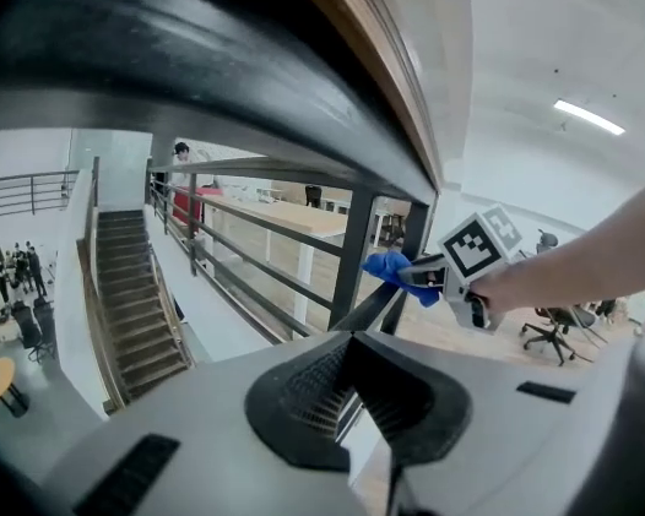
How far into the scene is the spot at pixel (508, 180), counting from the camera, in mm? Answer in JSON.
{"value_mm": 1988}
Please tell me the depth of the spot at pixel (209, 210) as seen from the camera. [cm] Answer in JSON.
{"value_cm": 142.4}
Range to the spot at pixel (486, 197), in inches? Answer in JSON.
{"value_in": 91.1}
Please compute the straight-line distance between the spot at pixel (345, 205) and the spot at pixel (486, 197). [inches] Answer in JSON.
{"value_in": 109.5}
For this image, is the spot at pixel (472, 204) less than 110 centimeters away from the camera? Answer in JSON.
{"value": false}
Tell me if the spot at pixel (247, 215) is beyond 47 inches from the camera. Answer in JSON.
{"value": false}
